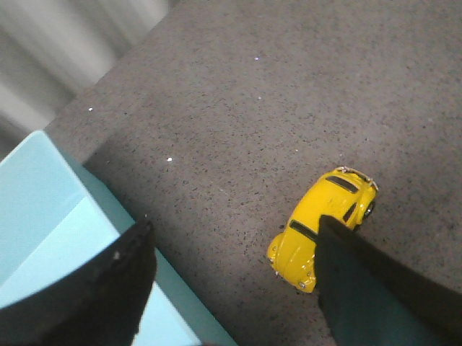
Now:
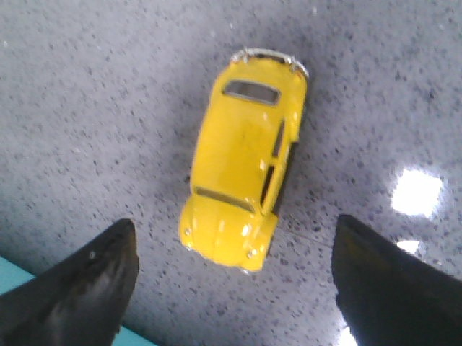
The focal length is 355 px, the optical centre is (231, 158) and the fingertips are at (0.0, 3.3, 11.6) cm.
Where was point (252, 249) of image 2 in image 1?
[311, 272]
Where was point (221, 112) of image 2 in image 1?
[322, 186]
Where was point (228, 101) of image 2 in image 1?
[327, 183]
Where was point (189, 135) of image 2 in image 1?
[292, 202]
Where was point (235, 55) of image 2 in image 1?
[338, 167]
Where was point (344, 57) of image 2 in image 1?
[403, 190]
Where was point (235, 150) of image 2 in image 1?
[323, 207]
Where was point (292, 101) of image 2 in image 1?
[364, 197]
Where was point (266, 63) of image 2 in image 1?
[355, 175]
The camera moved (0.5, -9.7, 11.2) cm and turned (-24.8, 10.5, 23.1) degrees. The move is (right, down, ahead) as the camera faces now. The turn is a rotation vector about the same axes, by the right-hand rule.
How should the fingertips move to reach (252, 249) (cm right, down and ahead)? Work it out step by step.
Match in image 1: (311, 272)
Lens distortion: small
With the camera's turn undone = (311, 272) rotated by (24.8, -10.5, -23.1) degrees = (250, 92)
Disparity in y = 92 - 249 = -157 px
Pixels from centre = 92 - 158 = -66 px
Depth = (focal length · move down - pixels from centre · move ahead) / disparity = (355 · (-9.7) - (-66) · 11.2) / (-157) = (-3443.5 - (-739.2)) / (-157) = -2704.3 / (-157) = 17.2 cm
Right of the camera = (x - centre x) · depth / focal length = (252 - 231) · 17.2 / 355 = 1.0 cm
Down from the camera = (y - centre y) · depth / focal length = (249 - 158) · 17.2 / 355 = 4.4 cm
Offset = (right, down, depth) - fingertips = (1.0, 4.4, 17.2) - (0.0, 3.3, 11.6) = (1.0, 1.1, 5.6) cm
Would closing now pinch that exact spot? no
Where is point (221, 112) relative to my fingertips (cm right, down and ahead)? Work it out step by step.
Match in image 1: (322, 186)
Lens distortion: small
With the camera's turn undone = (322, 186) rotated by (24.8, -10.5, -23.1) degrees = (232, 4)
Disparity in y = 4 - 112 = -108 px
Pixels from centre = 4 - 158 = -154 px
Depth = (focal length · move down - pixels from centre · move ahead) / disparity = (355 · (-9.7) - (-154) · 11.2) / (-108) = (-3443.5 - (-1724.8)) / (-108) = -1718.7 / (-108) = 15.9 cm
Right of the camera = (x - centre x) · depth / focal length = (221 - 231) · 15.9 / 355 = -0.4 cm
Down from the camera = (y - centre y) · depth / focal length = (112 - 158) · 15.9 / 355 = -2.1 cm
Offset = (right, down, depth) - fingertips = (-0.4, -2.1, 15.9) - (0.0, 3.3, 11.6) = (-0.4, -5.4, 4.3) cm
Would closing now pinch that exact spot? no
